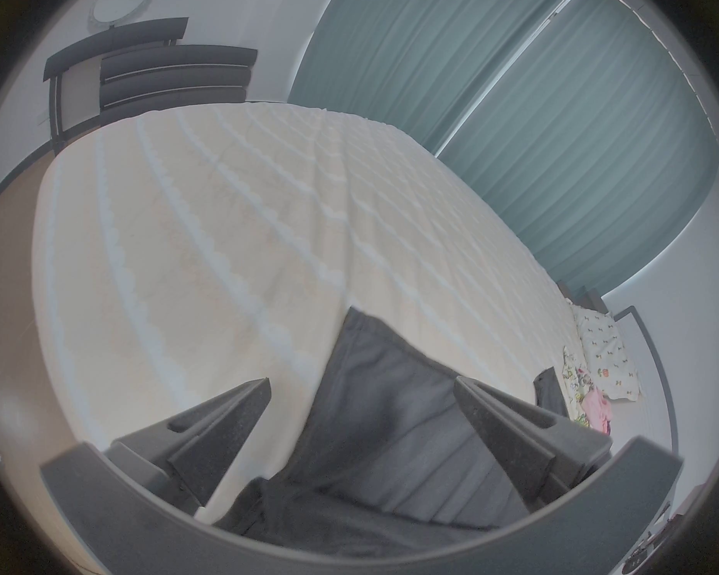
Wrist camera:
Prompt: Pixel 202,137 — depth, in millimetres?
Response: 224

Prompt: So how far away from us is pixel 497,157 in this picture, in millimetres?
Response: 1030

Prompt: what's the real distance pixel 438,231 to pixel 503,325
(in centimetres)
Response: 23

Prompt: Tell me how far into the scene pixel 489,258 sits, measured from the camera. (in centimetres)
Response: 46

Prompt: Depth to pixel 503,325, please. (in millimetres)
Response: 328

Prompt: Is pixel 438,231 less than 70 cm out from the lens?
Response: Yes.

